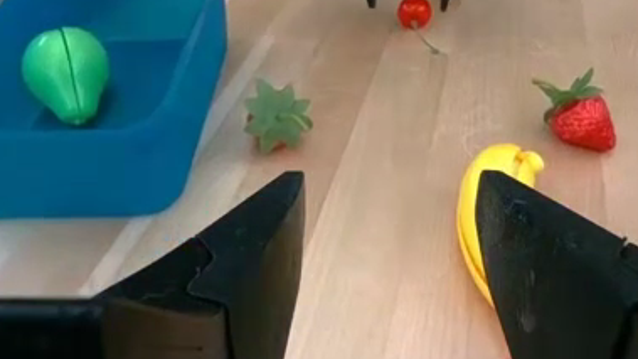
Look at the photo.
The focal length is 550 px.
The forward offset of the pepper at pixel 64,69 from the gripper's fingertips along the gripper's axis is 20.7 centimetres.
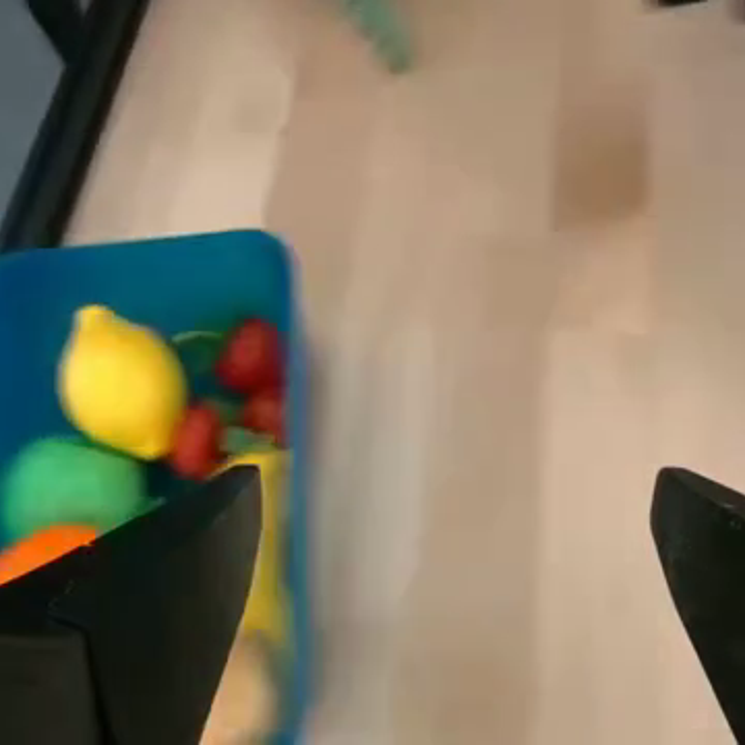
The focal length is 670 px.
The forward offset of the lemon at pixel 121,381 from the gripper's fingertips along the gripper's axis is 13.4 centimetres.
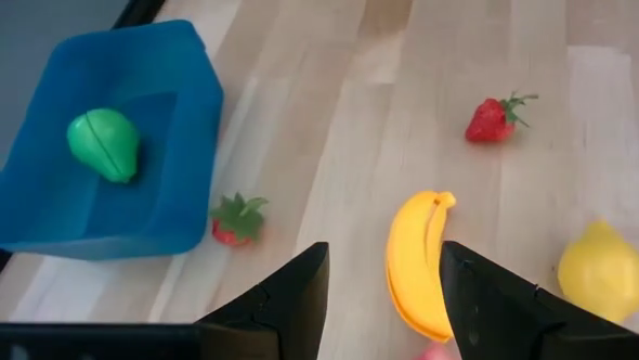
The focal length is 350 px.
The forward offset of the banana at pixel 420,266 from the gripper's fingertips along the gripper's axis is 8.6 centimetres.
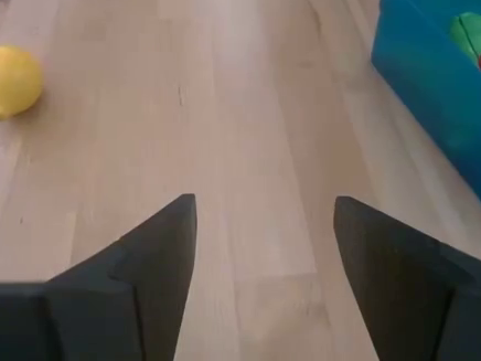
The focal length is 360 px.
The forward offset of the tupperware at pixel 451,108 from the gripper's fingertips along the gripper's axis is 12.6 centimetres.
